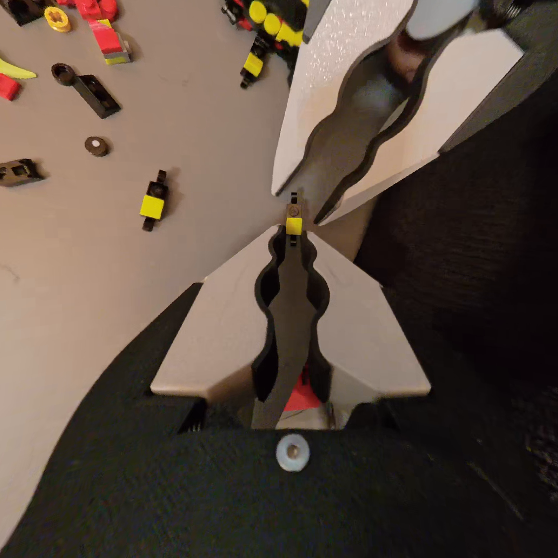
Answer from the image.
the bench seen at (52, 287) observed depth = 4.9 in
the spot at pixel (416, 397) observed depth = 2.5 in
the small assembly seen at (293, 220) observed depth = 5.6 in
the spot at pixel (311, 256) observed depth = 4.8 in
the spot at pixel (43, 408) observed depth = 5.0 in
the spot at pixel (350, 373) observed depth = 2.7 in
